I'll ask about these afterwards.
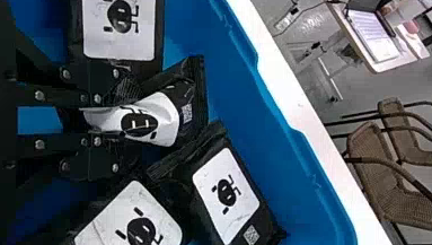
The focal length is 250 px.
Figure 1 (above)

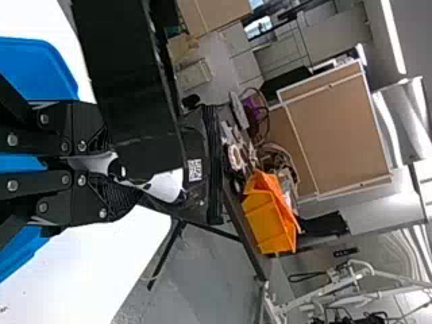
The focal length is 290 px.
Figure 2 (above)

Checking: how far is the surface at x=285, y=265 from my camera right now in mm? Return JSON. {"value_mm": 4370}
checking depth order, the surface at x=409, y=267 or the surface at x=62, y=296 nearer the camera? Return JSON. {"value": "surface at x=62, y=296"}
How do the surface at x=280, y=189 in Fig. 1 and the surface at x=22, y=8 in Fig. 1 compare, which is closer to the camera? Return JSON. {"value": "surface at x=22, y=8 in Fig. 1"}
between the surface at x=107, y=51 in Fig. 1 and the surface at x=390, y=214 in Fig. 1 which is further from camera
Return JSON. {"value": "surface at x=390, y=214 in Fig. 1"}
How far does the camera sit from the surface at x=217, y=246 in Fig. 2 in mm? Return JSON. {"value_mm": 2584}
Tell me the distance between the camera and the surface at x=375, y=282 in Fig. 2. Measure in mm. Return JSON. {"value_mm": 3887}
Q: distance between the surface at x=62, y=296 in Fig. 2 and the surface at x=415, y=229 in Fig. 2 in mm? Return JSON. {"value_mm": 4868}
